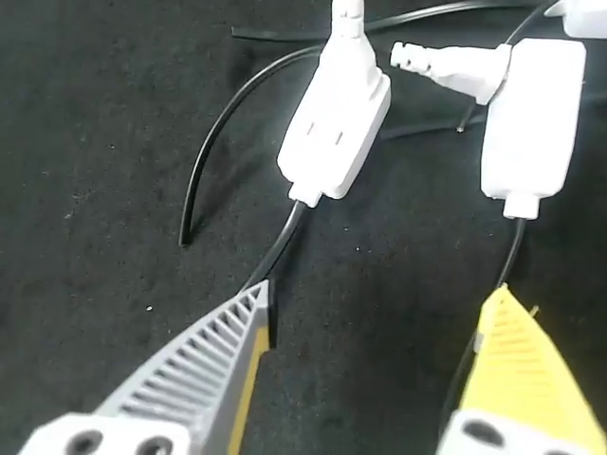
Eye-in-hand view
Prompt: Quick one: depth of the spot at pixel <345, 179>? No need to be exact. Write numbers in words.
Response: sixteen centimetres

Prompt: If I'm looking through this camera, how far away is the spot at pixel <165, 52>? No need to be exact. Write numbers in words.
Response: twenty-two centimetres

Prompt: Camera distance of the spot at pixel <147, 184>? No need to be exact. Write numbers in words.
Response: twenty centimetres

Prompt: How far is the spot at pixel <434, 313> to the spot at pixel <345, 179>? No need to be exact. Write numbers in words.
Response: six centimetres

